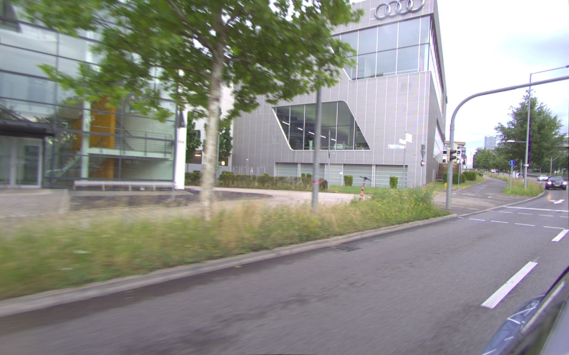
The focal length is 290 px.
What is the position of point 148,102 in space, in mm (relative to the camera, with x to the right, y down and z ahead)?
(-3551, -1843, 7894)

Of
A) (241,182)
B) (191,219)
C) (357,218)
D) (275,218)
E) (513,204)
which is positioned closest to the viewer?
(191,219)

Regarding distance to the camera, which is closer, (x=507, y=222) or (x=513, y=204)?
(x=507, y=222)

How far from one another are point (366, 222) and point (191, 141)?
31.3m

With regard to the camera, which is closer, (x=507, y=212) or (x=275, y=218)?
(x=275, y=218)

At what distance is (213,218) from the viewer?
586 centimetres

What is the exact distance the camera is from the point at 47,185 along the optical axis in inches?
563

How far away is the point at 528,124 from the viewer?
1183 inches

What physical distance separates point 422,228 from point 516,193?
2283cm

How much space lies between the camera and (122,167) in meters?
19.9

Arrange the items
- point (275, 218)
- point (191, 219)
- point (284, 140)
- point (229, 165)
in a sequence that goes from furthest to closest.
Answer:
point (229, 165)
point (284, 140)
point (275, 218)
point (191, 219)

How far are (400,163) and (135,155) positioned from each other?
29.6 m

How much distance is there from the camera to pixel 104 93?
24.7 ft

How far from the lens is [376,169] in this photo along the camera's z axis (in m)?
37.4

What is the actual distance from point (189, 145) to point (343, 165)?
19996 millimetres

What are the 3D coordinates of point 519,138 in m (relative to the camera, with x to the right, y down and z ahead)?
(25.20, -3.65, 31.09)

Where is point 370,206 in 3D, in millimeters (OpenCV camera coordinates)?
(3082, 1084, 10066)

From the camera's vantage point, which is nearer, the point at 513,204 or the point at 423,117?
the point at 513,204

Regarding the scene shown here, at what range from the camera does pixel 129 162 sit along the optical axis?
768 inches

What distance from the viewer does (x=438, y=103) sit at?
44532 mm

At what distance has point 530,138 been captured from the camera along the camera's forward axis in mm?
28181

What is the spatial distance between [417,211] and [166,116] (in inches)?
336

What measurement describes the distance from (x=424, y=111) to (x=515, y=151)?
34.1 feet
